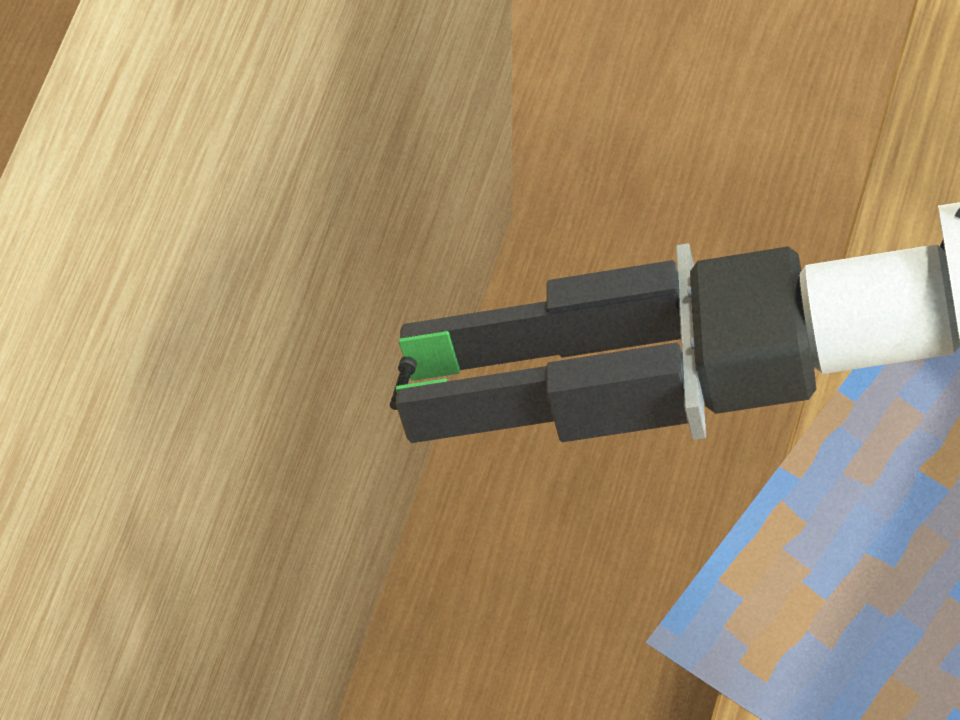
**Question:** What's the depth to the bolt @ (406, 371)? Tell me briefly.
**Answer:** Depth: 1.25 m.

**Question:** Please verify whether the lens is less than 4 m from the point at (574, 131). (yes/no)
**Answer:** yes

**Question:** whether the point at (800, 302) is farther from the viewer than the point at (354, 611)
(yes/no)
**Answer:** no

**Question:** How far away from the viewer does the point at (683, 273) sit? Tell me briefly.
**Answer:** The camera is 1.24 m from the point at (683, 273).

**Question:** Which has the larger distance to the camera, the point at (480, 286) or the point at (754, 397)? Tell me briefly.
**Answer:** I think the point at (480, 286).

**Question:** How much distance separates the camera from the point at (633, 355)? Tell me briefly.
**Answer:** The camera is 1.20 m from the point at (633, 355).

